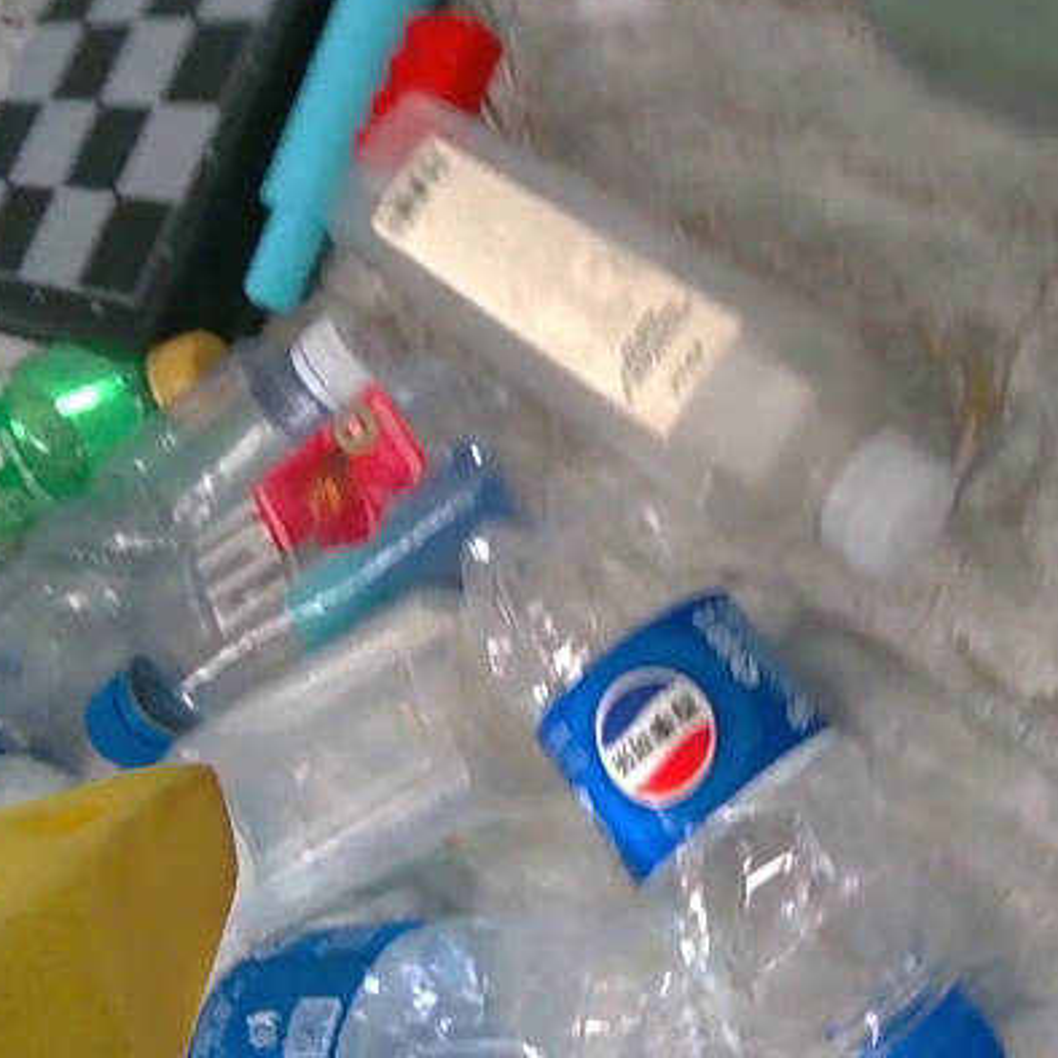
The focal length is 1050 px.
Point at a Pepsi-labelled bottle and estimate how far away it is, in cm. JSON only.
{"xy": [742, 809], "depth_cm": 21.2}
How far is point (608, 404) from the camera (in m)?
0.254
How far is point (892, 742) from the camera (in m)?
0.253
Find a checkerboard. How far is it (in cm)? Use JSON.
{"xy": [103, 218], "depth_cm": 40.1}
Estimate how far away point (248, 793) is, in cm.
26.3
